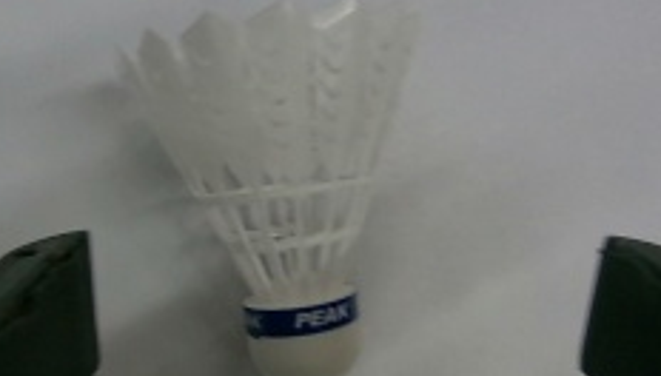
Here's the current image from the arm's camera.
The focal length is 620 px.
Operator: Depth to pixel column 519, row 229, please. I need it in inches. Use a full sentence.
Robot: The z-distance from the camera to pixel column 519, row 229 is 6.8 in.
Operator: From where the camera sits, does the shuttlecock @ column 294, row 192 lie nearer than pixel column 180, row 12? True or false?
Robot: true
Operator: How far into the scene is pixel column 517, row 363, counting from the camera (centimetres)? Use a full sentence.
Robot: Pixel column 517, row 363 is at a depth of 16.4 cm.
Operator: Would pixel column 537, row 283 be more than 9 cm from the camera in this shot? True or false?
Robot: true
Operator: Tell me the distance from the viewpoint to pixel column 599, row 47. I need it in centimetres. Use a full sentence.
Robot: Pixel column 599, row 47 appears at a camera distance of 19.3 cm.
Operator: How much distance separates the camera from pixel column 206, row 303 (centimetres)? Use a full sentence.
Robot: Pixel column 206, row 303 lies at roughly 14.6 cm from the camera.
